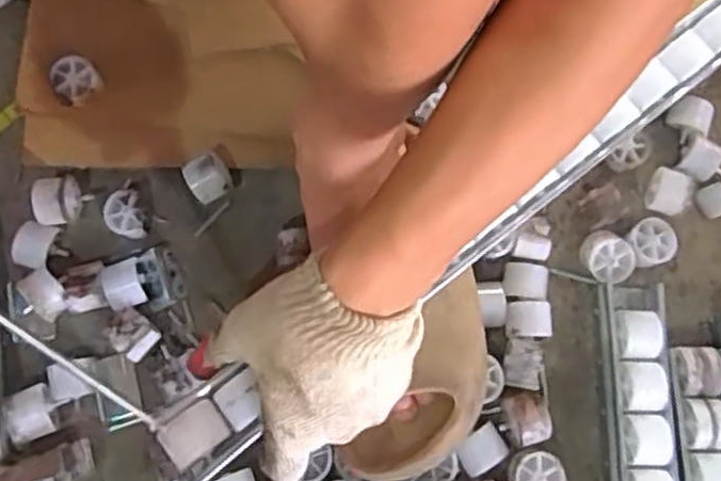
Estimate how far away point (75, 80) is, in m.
0.576
